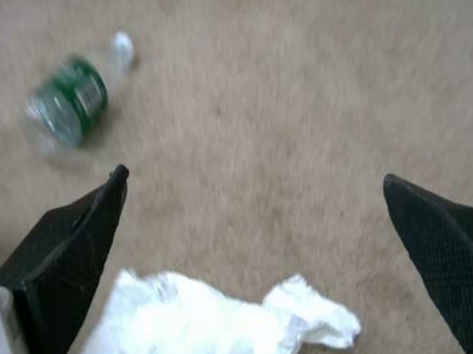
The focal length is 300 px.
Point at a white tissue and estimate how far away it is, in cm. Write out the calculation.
Location: (167, 325)
Endpoints: (86, 342), (338, 303)
Span in pixels = √((338 - 86)² + (342 - 303)²) = 255 px
Actual span ≈ 18.0 cm
Distance from the camera = focal length × actual span / span in pixels = 300 × 18.0 / 255 = 21.2 cm
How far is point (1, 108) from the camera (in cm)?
33.9
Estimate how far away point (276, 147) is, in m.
0.309
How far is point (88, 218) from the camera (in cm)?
8.6
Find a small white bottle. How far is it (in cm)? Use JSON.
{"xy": [66, 107], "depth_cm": 30.0}
